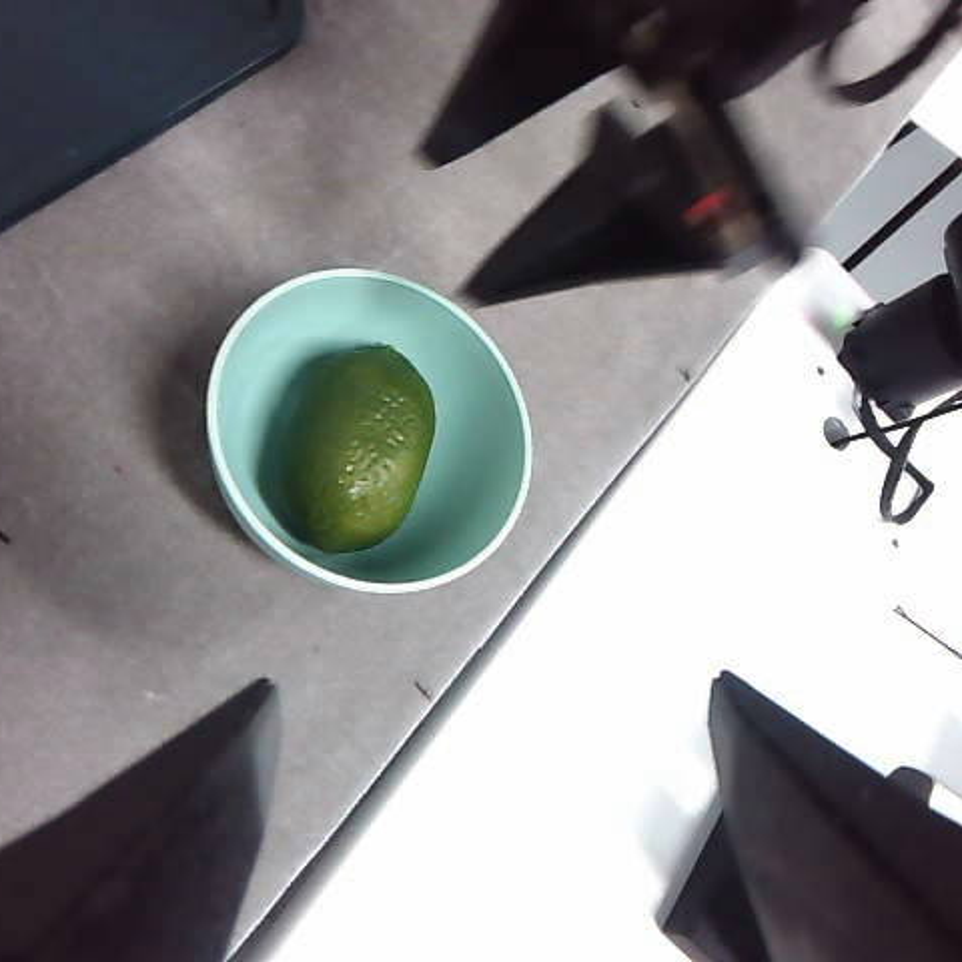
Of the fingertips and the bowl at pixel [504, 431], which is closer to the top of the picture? the bowl at pixel [504, 431]
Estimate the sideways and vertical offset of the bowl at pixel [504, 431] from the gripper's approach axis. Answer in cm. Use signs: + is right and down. [0.1, 3.5]
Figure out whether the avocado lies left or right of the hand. left
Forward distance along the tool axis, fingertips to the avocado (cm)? 20.0
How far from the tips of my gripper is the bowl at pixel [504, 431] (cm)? 23.7
